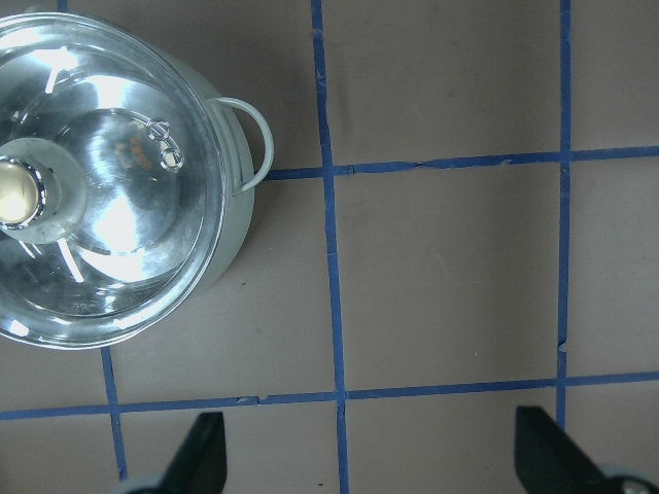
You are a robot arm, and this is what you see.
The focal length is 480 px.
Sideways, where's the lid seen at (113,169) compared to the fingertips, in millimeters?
To be in line with the lid seen at (113,169), the fingertips should slide 206mm to the left.

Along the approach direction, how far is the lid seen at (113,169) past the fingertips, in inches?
Along where the gripper points, the separation between its tips and the lid seen at (113,169) is 10.8in.

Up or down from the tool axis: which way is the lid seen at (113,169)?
For pointing at the lid seen at (113,169), the required vertical shift in the gripper frame is up.

